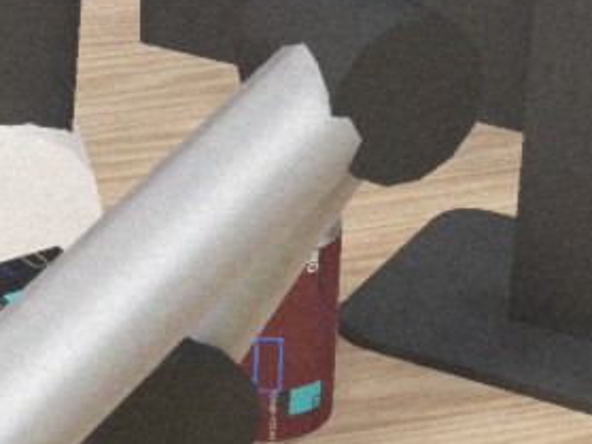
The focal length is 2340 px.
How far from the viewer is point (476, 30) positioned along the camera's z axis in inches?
47.68

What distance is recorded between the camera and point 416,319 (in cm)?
123.3

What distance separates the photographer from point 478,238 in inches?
51.95

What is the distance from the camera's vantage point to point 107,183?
138.6cm

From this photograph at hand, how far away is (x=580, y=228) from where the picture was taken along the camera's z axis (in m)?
1.198

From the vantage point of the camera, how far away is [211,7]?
4.200 ft

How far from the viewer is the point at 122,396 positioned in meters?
0.722

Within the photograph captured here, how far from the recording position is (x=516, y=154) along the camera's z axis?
1.447 m
